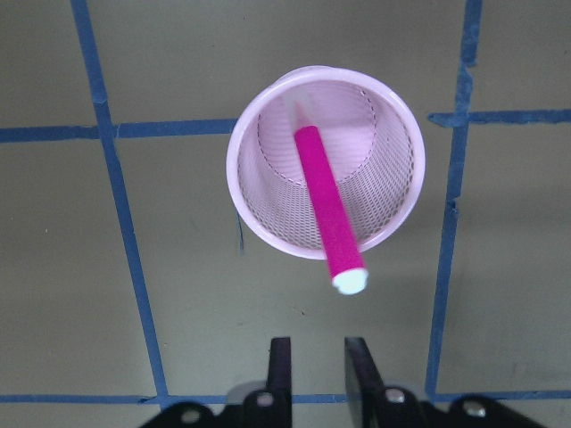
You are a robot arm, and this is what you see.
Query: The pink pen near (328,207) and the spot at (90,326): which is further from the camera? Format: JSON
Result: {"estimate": "spot at (90,326)"}
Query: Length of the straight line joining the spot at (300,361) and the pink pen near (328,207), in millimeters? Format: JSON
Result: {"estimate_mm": 202}
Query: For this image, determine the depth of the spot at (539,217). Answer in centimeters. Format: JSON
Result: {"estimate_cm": 30.0}
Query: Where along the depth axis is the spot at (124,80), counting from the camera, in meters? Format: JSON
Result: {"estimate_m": 0.271}
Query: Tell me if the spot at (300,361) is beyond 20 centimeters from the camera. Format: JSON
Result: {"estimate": true}
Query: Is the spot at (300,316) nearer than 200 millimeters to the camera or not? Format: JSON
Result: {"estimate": false}
